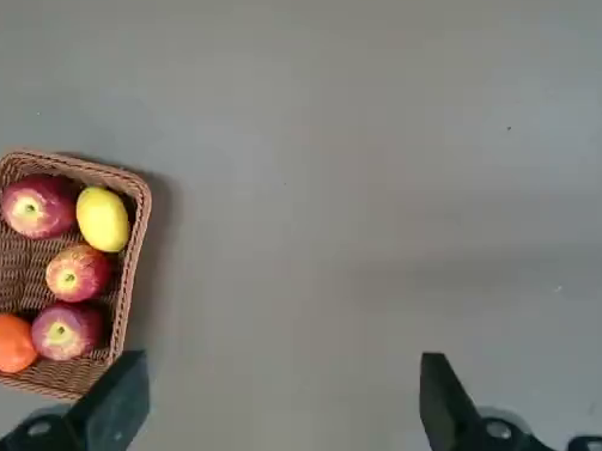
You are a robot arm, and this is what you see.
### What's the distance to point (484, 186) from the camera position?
around 24 in

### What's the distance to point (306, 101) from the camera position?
around 24 in

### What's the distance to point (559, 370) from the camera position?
around 25 in

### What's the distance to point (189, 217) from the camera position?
around 25 in

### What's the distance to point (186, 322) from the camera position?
around 25 in

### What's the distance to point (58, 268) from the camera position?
around 23 in

